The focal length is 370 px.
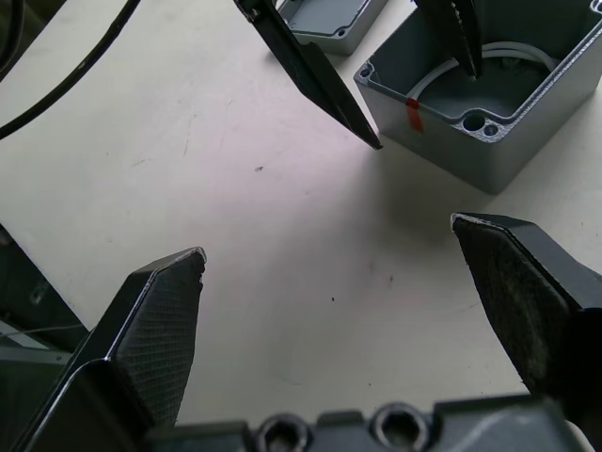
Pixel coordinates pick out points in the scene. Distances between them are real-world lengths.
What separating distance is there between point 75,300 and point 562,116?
0.29 m

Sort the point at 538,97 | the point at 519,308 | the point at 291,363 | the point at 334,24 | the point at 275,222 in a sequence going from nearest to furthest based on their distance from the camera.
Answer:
the point at 519,308 < the point at 538,97 < the point at 291,363 < the point at 275,222 < the point at 334,24

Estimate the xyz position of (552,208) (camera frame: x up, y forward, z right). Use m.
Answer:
(0.006, 0.147, 0.101)

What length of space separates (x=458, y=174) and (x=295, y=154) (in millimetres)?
90

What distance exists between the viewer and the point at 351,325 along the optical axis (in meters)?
0.16

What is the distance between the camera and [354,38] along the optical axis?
23.6cm

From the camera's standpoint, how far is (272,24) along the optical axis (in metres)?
0.14

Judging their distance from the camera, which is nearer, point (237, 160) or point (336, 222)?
point (336, 222)

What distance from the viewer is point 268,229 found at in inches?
7.74

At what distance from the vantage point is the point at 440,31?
15.9 centimetres

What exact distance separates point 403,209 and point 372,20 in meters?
0.15

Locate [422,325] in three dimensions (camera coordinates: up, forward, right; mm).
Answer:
(-40, 147, 48)

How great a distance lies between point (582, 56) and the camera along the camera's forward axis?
13.1cm

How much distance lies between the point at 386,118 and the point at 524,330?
5.02 inches

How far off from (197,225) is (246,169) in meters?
0.04

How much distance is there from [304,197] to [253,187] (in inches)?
1.39

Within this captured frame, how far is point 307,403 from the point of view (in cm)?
15.0

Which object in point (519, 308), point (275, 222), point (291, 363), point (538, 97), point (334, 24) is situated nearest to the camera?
point (519, 308)

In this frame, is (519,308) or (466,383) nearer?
(519,308)

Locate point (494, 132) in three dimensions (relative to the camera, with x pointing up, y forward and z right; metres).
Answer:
(0.034, 0.134, 0.071)

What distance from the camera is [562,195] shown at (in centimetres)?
14.7

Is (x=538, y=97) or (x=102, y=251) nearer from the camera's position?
(x=538, y=97)

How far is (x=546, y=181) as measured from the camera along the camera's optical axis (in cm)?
15.2
